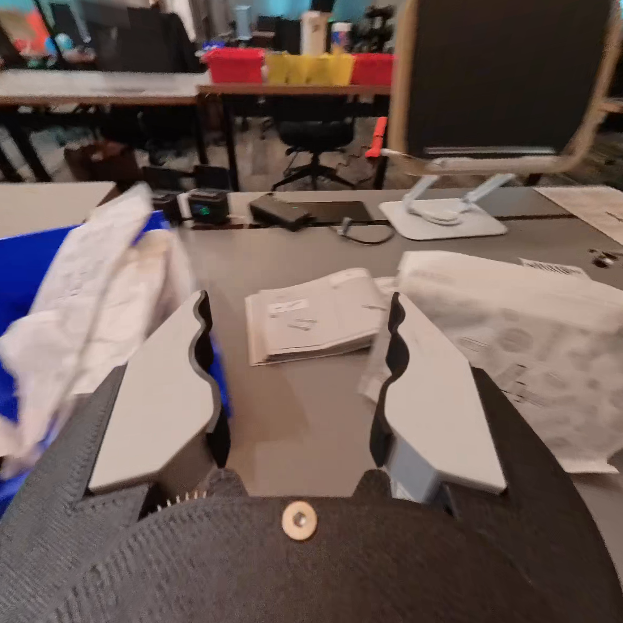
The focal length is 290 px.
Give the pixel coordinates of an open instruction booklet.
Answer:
[314, 313]

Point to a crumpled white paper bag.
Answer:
[521,350]

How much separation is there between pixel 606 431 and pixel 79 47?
16.714ft

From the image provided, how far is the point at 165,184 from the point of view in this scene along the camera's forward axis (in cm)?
56.8

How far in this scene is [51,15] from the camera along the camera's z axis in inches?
129.62

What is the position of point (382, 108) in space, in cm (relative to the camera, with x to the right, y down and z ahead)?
(37.5, -108.9, 162.1)

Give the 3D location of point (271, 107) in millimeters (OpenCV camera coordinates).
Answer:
(-215, -1069, 1571)

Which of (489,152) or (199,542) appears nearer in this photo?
(199,542)

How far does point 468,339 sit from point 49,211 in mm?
721

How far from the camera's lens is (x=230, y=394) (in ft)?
1.031

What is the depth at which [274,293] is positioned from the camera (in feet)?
1.404

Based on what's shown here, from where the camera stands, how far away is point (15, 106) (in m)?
1.464

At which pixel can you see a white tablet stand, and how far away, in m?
[442,215], 0.622 m

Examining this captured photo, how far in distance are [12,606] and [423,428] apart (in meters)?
0.079

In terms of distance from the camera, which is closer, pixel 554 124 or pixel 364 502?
pixel 364 502

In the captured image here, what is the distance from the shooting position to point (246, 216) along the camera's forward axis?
61.8 centimetres

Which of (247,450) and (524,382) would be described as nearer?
(524,382)

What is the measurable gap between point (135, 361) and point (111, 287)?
20.9 cm

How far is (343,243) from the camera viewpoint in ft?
1.816

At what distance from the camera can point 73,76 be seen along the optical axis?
68.26 inches
